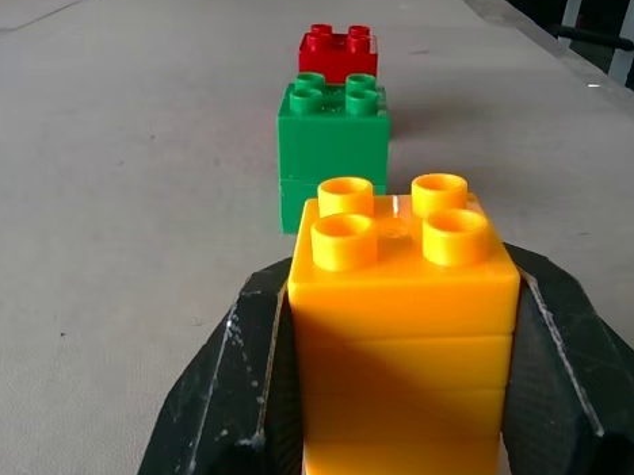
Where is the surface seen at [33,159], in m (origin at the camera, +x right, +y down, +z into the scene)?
(-0.109, -0.030, 0.210)

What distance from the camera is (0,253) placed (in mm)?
156

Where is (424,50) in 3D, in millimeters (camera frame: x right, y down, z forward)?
(73, -126, 355)

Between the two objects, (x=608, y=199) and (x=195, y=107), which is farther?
(x=195, y=107)

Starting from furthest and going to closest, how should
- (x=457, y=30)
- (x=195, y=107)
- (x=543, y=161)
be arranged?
(x=457, y=30) → (x=195, y=107) → (x=543, y=161)

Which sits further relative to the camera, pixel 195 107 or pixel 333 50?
pixel 195 107

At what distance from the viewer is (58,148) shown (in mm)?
218

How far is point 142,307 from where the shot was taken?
5.33 inches

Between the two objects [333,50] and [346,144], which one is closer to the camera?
[346,144]

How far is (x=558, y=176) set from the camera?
195 mm

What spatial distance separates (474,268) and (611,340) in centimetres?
1.9

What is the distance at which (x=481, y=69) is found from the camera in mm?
316

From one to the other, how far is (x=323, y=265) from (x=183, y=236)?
97 millimetres

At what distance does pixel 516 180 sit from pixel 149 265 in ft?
0.423

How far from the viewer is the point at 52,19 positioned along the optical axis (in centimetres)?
42.5

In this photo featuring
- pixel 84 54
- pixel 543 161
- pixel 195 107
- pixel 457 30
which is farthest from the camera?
pixel 457 30

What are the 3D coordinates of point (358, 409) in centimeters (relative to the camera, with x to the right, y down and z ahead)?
(0.6, 2.6, 8.2)

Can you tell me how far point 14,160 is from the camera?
209 millimetres

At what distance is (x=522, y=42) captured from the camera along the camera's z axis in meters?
0.378

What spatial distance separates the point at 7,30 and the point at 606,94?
0.401m

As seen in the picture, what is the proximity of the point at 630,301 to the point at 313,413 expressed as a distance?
96 mm

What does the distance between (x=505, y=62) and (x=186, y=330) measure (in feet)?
0.940

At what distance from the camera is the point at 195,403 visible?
0.066 meters
